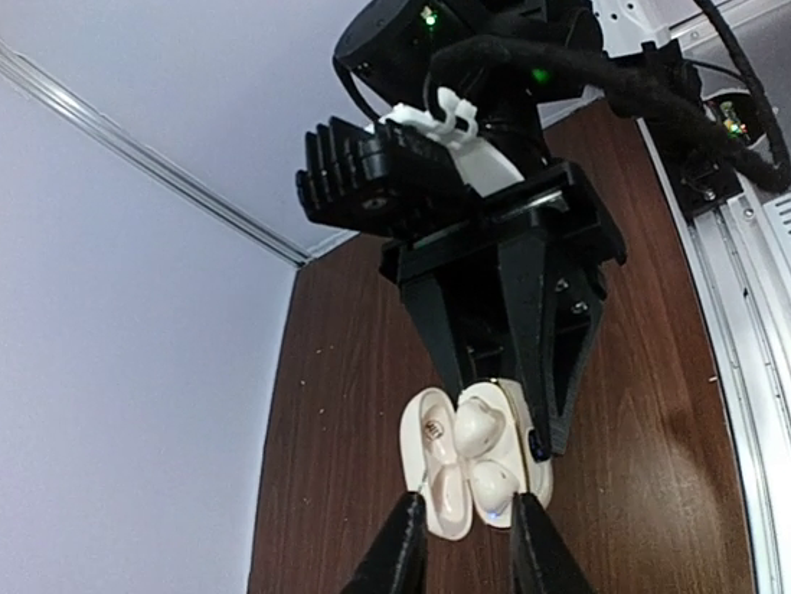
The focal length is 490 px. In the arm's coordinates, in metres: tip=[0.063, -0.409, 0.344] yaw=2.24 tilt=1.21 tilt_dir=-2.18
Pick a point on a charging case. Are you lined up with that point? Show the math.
Charging case: at (456, 482)
Where the gripper would land, going straight down: (728, 546)
Error right in the image ≈ -0.041 m
Error up in the image ≈ 0.022 m
Image right, in the arm's axes = (cos(yaw), sin(yaw)) = (cos(2.24), sin(2.24)) = (-0.620, 0.784)
Image up, in the arm's axes = (-sin(yaw), cos(yaw)) = (-0.784, -0.620)
Move = error right × image right + error up × image up = -0.041 × (-0.620, 0.784) + 0.022 × (-0.784, -0.620) = (0.008, -0.046) m
Goal = tip + move = (0.063, -0.409) + (0.008, -0.046) = (0.071, -0.455) m
Length of the move = √(0.008² + (-0.046)²) = 0.047 m
Lined up (within 0.02 m)? 0.047 ≥ 0.02, so no
